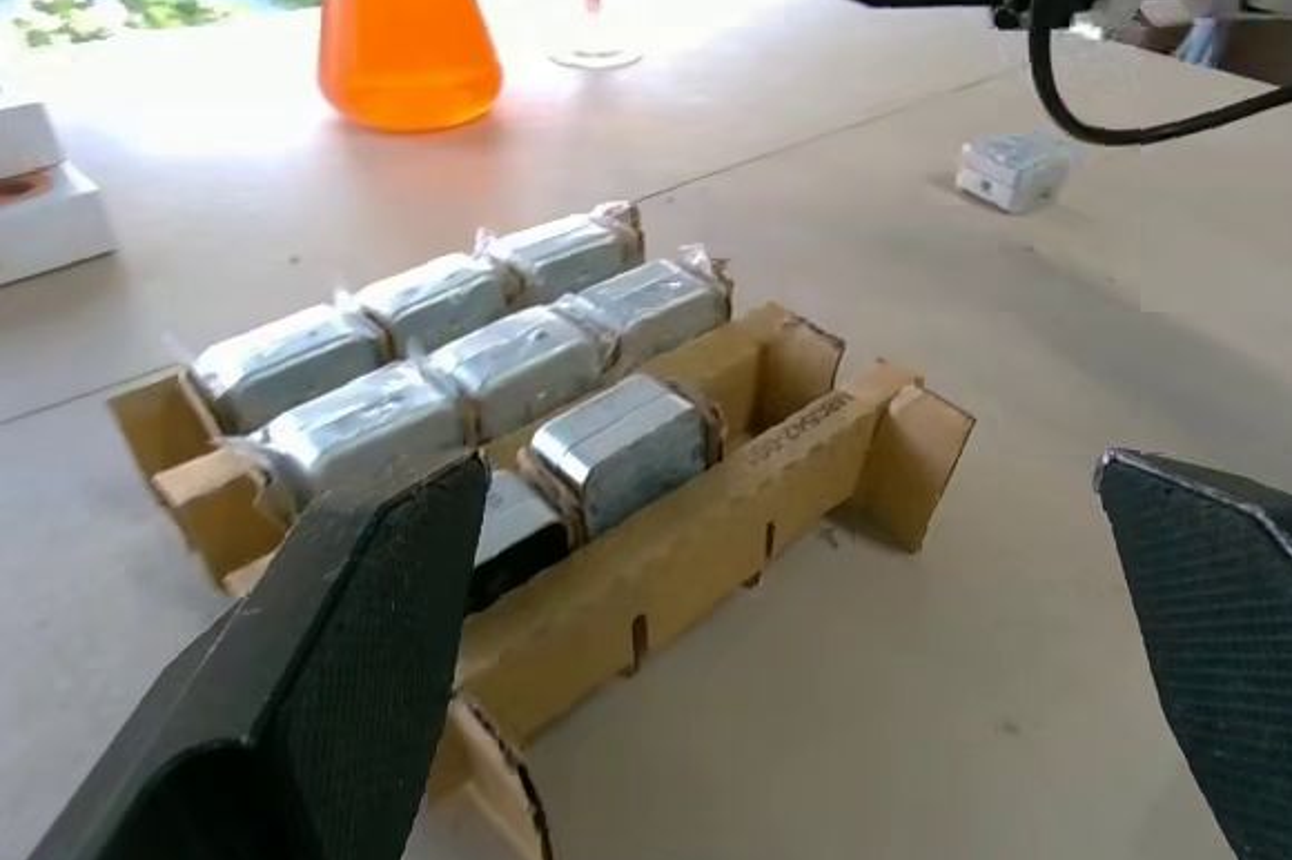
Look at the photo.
Question: ok so the tray and the small pale block, which one is further away from the camera in this shot
Reply in plain English.
Answer: Of the tray and the small pale block, the camera is farther from the small pale block.

Question: For a two-finger grasp, how wide is the small pale block? Reply in plain English.
Answer: The estimated width of the small pale block is 5.3 centimetres.

